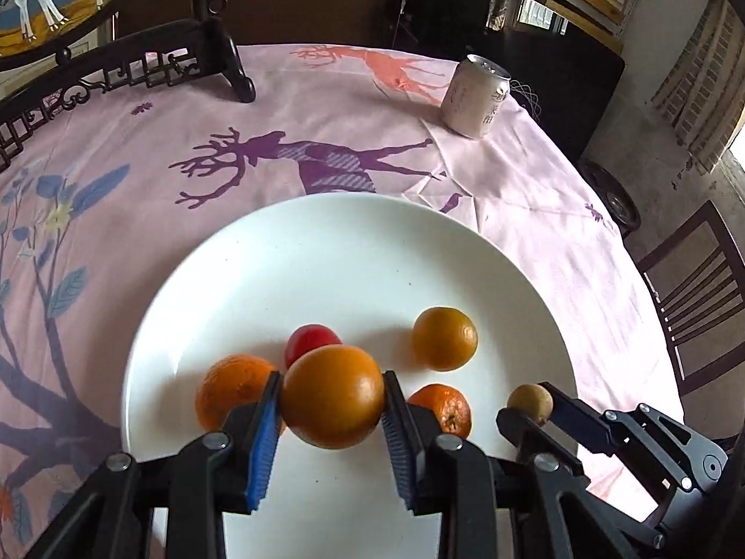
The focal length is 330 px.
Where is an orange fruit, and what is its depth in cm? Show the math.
Pixel: (331, 396)
Endpoints: (280, 396), (383, 396)
Size in the image = 383 - 280 = 103 px
Real size ≈ 3.4 cm
Depth = focal length · real size / size in the image = 330 · 3.4 / 103 = 10.9 cm
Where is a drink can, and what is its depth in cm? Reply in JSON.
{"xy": [478, 91], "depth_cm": 27.2}
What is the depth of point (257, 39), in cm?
73.6
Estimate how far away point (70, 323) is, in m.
0.169
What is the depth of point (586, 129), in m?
0.932
